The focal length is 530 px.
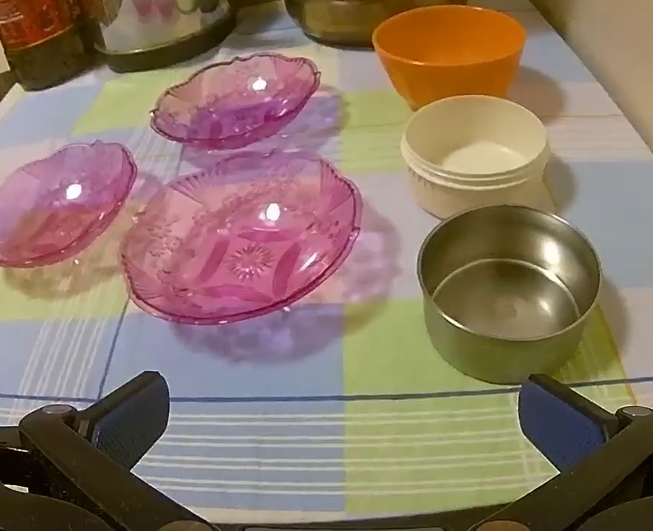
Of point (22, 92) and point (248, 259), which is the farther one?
point (22, 92)

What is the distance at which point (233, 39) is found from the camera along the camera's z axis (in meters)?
0.728

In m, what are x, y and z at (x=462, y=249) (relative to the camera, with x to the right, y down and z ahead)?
(0.089, -0.010, 0.345)

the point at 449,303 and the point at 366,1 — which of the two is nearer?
the point at 449,303

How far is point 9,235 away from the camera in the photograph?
1.525 feet

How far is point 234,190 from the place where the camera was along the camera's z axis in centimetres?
43.7

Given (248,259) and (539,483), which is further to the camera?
(248,259)

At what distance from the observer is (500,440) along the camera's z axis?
26.9 cm

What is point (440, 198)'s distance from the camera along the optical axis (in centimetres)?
38.8

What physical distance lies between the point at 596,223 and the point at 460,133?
0.145 m

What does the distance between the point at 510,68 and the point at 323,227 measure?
236 mm

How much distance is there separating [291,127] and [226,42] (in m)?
0.288

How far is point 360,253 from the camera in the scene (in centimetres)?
38.7

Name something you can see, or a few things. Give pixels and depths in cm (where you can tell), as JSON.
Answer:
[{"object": "steel bowl", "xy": [510, 294], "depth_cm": 34.1}, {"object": "orange bowl", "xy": [448, 52]}, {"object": "white bowl", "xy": [476, 154], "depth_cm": 45.2}]

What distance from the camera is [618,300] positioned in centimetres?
32.6

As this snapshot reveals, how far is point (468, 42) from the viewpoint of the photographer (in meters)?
0.523

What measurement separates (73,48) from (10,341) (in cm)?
54.3

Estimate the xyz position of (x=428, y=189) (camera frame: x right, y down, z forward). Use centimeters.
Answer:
(7.5, -5.5, 39.1)
